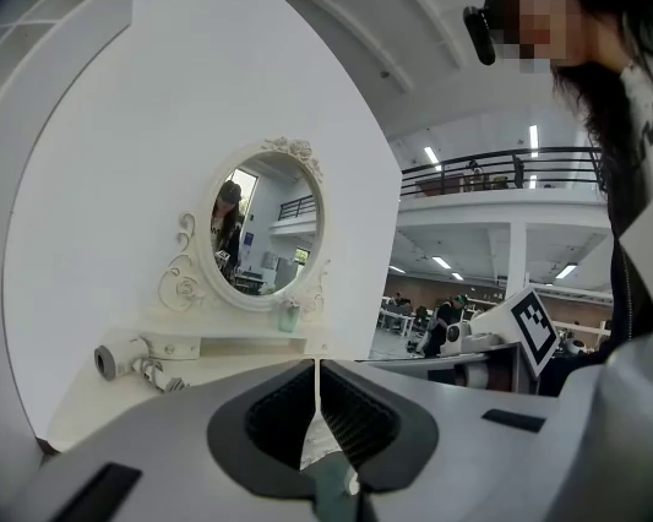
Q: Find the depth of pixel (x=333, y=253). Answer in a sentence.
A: From the viewpoint of this photo, pixel (x=333, y=253) is 33.3in away.
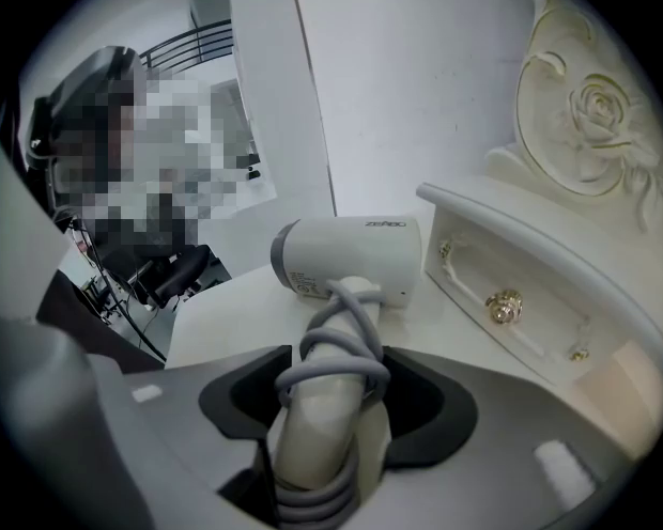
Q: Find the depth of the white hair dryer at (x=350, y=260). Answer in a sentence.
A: From the viewpoint of this photo, the white hair dryer at (x=350, y=260) is 4.3in away.
